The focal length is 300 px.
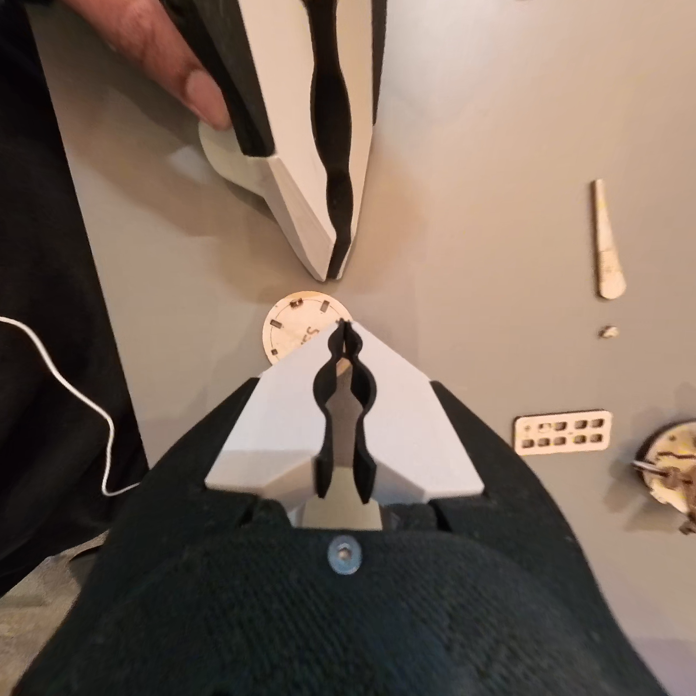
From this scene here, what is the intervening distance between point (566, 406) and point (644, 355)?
0.160 ft

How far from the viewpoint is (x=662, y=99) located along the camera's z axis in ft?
0.46

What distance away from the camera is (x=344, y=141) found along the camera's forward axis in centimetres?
11.6

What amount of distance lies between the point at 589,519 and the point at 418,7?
0.30 metres

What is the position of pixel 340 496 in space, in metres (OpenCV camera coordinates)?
(-0.005, 0.096, 0.192)

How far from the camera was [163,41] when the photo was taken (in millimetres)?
89

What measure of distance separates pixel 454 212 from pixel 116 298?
0.19m

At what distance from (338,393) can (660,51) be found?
0.722 ft

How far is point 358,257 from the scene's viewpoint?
0.517ft

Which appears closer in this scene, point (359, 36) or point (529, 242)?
point (359, 36)

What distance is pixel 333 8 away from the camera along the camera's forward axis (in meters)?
0.09

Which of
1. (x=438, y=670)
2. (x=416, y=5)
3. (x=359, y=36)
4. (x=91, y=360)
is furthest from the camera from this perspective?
(x=91, y=360)

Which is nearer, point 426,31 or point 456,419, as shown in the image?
point 456,419

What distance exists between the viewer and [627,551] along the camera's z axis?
0.647ft

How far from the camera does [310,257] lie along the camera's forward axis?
133 millimetres

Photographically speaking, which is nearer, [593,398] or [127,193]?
[127,193]

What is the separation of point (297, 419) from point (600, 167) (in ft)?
0.61

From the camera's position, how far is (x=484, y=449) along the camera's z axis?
73 millimetres

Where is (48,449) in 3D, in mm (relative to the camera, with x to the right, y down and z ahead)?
(-173, 58, 170)

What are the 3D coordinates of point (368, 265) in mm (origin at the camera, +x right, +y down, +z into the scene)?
(11, -44, 159)

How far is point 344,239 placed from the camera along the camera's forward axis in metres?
0.14

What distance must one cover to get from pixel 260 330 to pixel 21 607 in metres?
1.86

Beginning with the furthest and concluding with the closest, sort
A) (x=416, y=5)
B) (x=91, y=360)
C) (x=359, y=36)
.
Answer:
(x=91, y=360) > (x=416, y=5) > (x=359, y=36)
